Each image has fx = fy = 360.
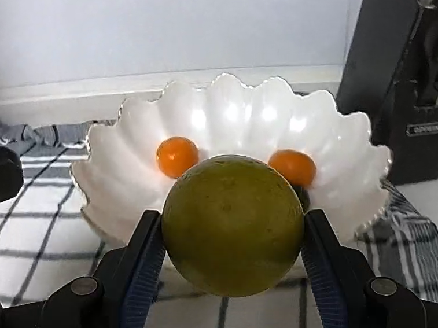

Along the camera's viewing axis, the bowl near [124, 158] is 359 millimetres out.
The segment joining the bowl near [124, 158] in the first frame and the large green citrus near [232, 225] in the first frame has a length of 287 millimetres.
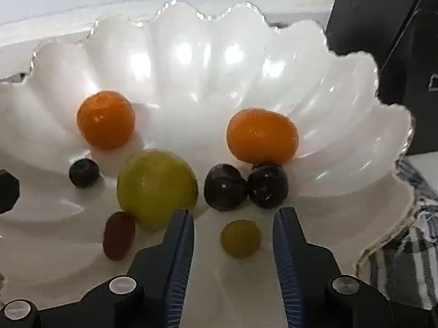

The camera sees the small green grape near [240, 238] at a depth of 188 millimetres.
